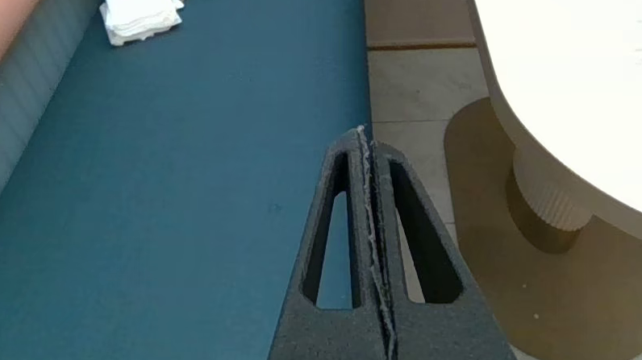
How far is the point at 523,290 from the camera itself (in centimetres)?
109.4

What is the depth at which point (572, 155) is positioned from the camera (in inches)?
12.67

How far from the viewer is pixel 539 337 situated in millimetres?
1031

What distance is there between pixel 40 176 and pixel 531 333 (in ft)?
3.007

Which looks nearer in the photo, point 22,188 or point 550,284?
point 22,188

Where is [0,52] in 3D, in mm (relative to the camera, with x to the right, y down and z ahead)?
(-443, -177, 715)

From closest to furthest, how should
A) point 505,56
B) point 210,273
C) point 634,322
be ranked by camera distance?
1. point 505,56
2. point 210,273
3. point 634,322

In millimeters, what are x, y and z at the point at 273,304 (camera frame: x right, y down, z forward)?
(-54, 139, 595)

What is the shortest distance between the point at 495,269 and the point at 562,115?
33.29 inches

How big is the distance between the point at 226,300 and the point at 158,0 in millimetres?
664

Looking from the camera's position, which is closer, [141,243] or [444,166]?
[141,243]

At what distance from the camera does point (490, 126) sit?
1.385 metres

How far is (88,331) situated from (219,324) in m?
0.149

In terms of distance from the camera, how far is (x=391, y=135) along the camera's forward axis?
1.457 m

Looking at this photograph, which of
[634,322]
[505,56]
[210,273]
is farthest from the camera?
[634,322]

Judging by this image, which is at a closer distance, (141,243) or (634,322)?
(141,243)

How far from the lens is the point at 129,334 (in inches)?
22.80

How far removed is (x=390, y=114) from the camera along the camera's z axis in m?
1.516

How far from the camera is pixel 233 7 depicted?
1.021 m

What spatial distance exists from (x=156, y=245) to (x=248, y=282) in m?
0.132

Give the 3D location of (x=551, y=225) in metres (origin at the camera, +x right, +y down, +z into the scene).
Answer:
(0.476, 0.092, 1.091)

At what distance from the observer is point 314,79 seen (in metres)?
0.854

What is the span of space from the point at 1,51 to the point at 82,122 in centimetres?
15.5
